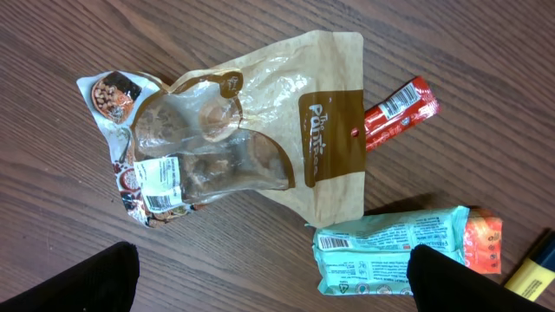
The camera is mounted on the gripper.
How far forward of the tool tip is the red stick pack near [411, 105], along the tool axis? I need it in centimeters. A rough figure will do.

16cm ahead.

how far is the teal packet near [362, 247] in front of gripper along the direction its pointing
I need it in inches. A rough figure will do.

Roughly 5in ahead of the tips.

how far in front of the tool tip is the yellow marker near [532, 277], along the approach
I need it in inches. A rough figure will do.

About 5in, forward only.

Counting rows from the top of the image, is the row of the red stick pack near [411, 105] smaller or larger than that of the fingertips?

The row number is smaller for the red stick pack near [411, 105].

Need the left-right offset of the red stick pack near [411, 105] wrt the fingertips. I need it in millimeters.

Roughly 111mm right for the red stick pack near [411, 105].

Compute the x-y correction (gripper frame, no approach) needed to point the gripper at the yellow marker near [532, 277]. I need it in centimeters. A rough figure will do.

Aligning the claw with the yellow marker near [532, 277] in the gripper frame takes 24cm right and 14cm down.

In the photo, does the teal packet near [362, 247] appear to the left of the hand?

No.

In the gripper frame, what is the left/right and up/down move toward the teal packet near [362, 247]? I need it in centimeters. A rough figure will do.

Aligning the claw with the teal packet near [362, 247] in the gripper's own frame takes 7cm right and 10cm down.

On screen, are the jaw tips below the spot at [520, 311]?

No.

